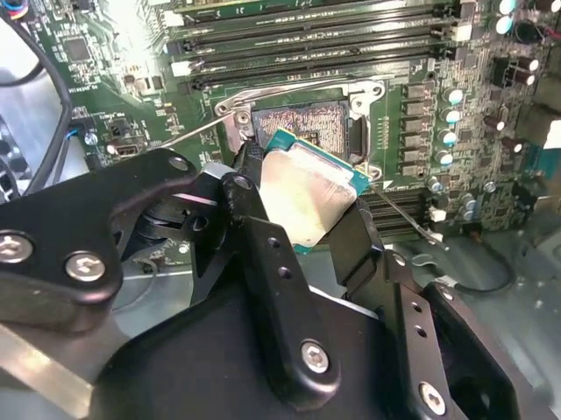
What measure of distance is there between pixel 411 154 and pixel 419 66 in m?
0.05

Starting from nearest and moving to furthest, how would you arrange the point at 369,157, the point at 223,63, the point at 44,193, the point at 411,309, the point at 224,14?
the point at 44,193, the point at 411,309, the point at 224,14, the point at 223,63, the point at 369,157

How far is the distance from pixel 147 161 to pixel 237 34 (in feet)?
0.40

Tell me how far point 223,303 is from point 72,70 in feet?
0.64

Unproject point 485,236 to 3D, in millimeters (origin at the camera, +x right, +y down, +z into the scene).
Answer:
(157, 22, 262)

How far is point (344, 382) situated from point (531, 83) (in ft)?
0.73

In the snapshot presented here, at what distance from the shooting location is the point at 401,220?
25.7cm

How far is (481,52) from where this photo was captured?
0.646ft

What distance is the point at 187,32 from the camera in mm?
186

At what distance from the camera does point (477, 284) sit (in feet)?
0.74

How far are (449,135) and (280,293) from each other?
189mm

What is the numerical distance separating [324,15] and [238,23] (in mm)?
46

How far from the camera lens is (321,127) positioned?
0.709 feet

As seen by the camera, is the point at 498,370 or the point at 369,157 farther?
the point at 369,157

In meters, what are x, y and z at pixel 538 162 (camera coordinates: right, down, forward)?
(0.172, -0.031, 0.227)

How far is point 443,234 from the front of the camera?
0.874 ft

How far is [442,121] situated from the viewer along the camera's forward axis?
8.59 inches

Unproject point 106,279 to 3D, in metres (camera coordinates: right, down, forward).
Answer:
(-0.030, 0.012, 0.060)

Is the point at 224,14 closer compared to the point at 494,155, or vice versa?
the point at 224,14

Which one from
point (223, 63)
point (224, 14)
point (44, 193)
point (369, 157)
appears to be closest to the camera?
point (44, 193)

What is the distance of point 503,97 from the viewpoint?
0.692ft

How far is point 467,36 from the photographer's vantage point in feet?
0.58
